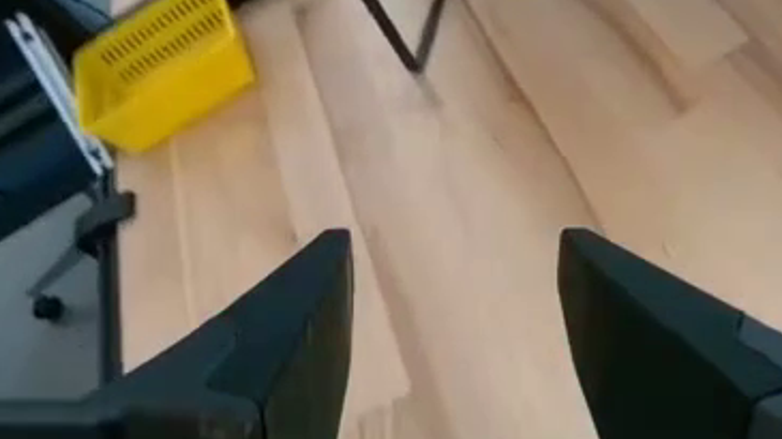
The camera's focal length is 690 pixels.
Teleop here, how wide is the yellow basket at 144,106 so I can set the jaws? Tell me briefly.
From the image, the width of the yellow basket at 144,106 is estimated at 15.6 cm.
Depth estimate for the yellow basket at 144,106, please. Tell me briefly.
Relative to the camera, the yellow basket at 144,106 sits at a depth of 55.7 cm.
